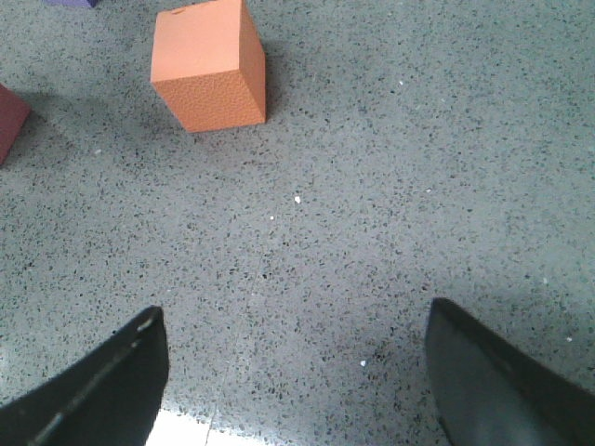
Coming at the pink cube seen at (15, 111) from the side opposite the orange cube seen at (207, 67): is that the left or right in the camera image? Left
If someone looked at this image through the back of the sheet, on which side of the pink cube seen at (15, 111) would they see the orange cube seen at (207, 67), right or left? Left
